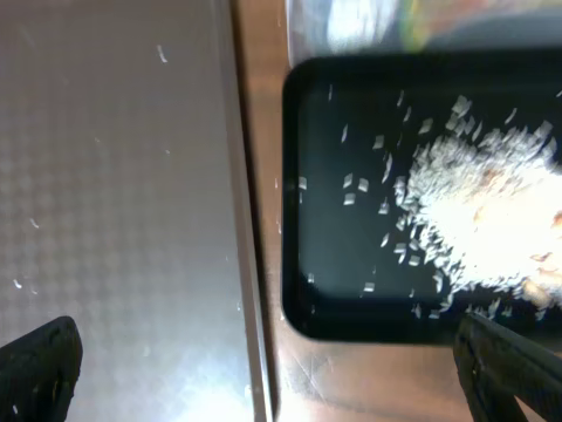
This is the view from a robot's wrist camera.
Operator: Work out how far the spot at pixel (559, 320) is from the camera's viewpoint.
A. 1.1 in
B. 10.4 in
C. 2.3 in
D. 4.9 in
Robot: B. 10.4 in
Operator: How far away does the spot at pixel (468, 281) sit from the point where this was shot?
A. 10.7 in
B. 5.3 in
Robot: A. 10.7 in
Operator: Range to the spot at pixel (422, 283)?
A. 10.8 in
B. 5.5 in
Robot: A. 10.8 in
